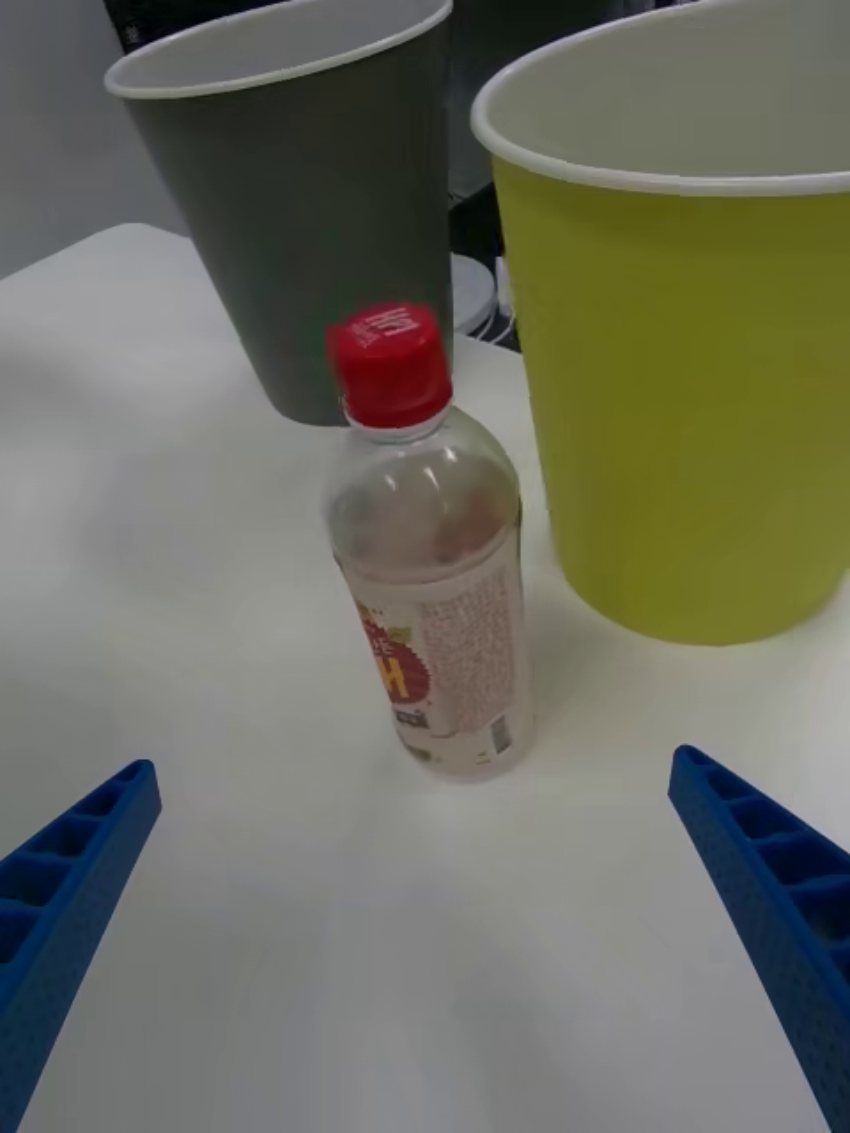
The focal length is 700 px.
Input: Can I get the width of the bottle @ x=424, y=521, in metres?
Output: roughly 0.060 m
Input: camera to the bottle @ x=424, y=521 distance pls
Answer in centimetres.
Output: roughly 20.9 cm
